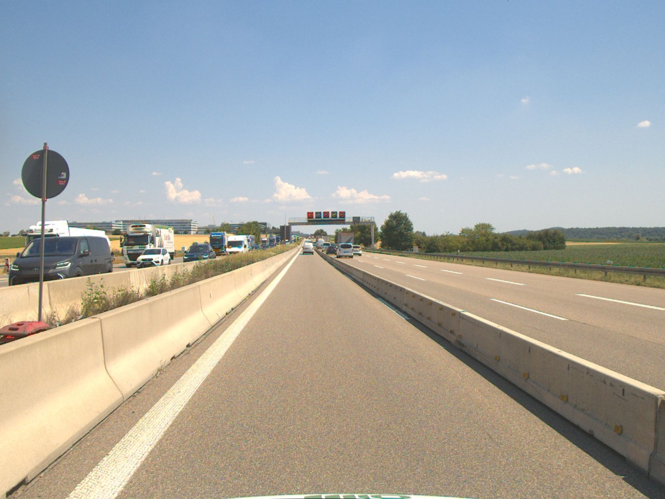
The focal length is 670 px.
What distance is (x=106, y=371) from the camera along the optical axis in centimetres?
636

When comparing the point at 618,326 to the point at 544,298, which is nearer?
the point at 618,326

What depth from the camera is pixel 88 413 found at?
541 cm

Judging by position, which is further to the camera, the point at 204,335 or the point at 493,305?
the point at 493,305

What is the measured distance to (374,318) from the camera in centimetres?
1439

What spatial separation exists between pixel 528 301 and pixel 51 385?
16.5 meters

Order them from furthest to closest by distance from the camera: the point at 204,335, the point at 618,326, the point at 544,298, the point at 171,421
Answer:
the point at 544,298, the point at 618,326, the point at 204,335, the point at 171,421

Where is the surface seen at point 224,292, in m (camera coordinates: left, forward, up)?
(2.53, 15.66, -0.96)

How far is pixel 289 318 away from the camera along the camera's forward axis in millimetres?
14146

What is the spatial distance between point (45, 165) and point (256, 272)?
615 inches

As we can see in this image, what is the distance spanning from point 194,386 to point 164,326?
1.92 m

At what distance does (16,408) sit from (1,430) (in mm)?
253

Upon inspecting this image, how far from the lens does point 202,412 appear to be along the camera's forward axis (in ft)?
20.2

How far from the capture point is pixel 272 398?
22.3 feet

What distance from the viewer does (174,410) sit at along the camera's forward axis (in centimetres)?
622

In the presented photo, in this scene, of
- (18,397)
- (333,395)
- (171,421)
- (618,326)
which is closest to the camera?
(18,397)

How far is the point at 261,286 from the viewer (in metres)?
25.1

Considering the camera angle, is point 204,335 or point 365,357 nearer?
point 365,357

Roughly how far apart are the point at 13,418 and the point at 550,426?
13.9ft

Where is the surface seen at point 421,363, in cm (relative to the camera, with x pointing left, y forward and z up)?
(-117, 887, -143)

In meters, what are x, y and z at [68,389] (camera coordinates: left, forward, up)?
(2.11, 5.34, -1.07)

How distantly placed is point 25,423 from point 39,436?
0.12 m

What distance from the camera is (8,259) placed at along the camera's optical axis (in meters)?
53.0
